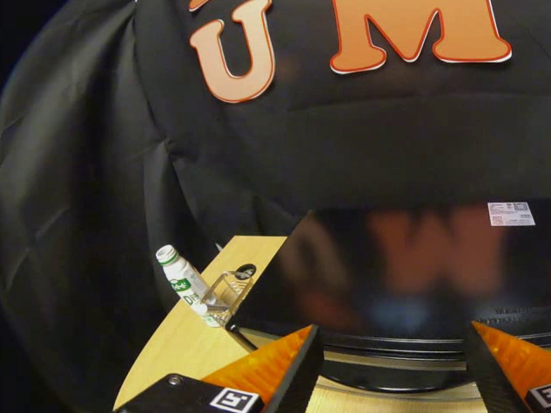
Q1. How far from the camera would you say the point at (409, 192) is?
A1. 56.6 cm.

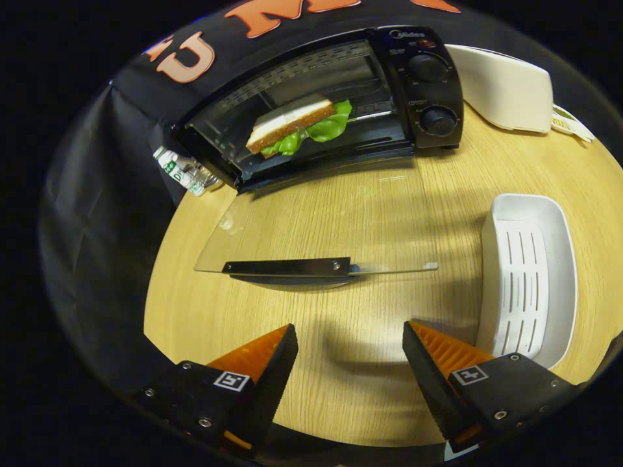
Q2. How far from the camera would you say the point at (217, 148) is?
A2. 25.6 cm.

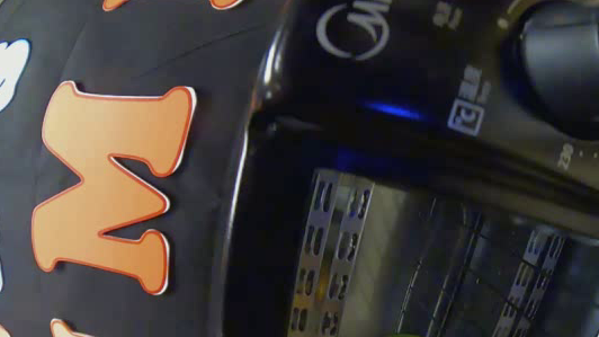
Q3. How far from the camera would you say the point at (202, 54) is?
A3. 50.4 cm.

